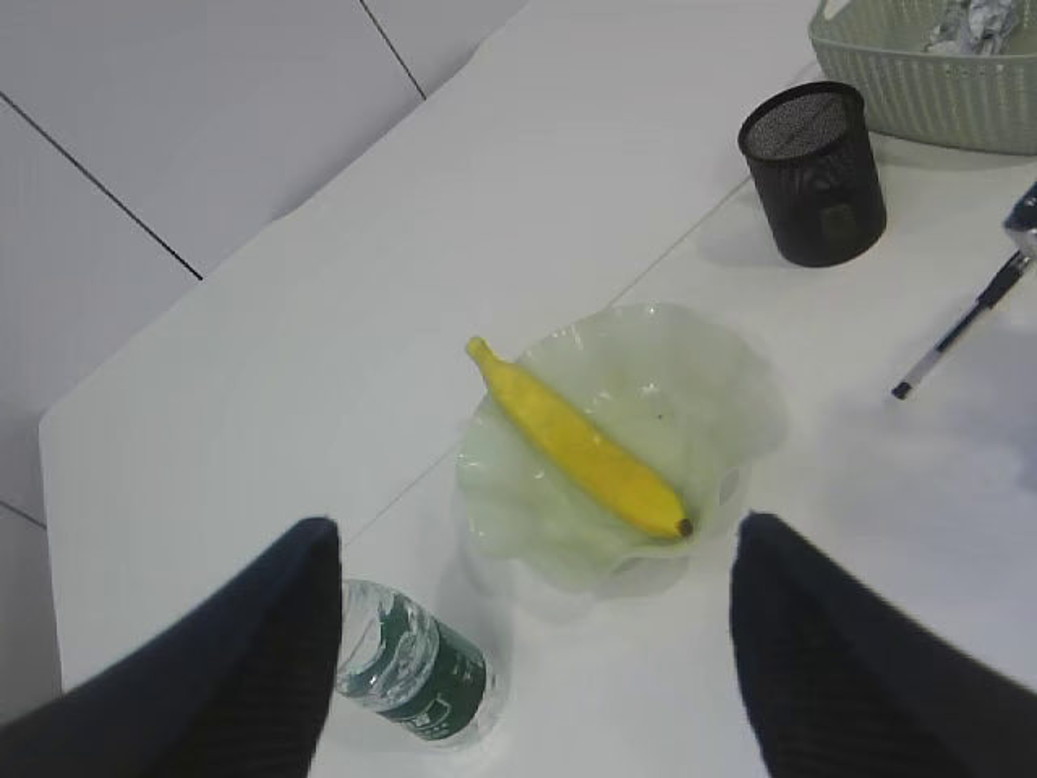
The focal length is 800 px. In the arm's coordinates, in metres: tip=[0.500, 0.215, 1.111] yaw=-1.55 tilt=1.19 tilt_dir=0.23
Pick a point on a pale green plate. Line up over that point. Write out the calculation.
Pale green plate: pixel (712, 381)
Spot straight below the gripper: below the image
Offset right in the image ≈ -0.019 m
Offset up in the image ≈ 0.312 m
Image right, in the arm's axes = (cos(yaw), sin(yaw)) = (cos(-1.55), sin(-1.55)) = (0.021, -1.000)
Image up, in the arm's axes = (-sin(yaw), cos(yaw)) = (1.000, 0.021)
Move = offset right · image right + offset up · image up = -0.019 · (0.021, -1.000) + 0.312 · (1.000, 0.021) = (0.312, 0.026) m
New position = tip + move = (0.500, 0.215) + (0.312, 0.026) = (0.812, 0.241) m
Length of the move = √(0.312² + 0.026²) = 0.313 m
Lined up to begin with (within 0.02 m)? 0.313 ≥ 0.02, so no
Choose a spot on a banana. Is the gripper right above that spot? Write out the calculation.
Banana: pixel (576, 440)
Spot straight below the gripper: below the image
Offset right in the image ≈ -0.117 m
Offset up in the image ≈ 0.288 m
Image right, in the arm's axes = (cos(yaw), sin(yaw)) = (cos(-1.55), sin(-1.55)) = (0.021, -1.000)
Image up, in the arm's axes = (-sin(yaw), cos(yaw)) = (1.000, 0.021)
Move = offset right · image right + offset up · image up = -0.117 · (0.021, -1.000) + 0.288 · (1.000, 0.021) = (0.286, 0.123) m
New position = tip + move = (0.500, 0.215) + (0.286, 0.123) = (0.786, 0.338) m
Length of the move = √(0.286² + 0.123²) = 0.311 m
Lined up (within 0.02 m)? 0.311 ≥ 0.02, so no
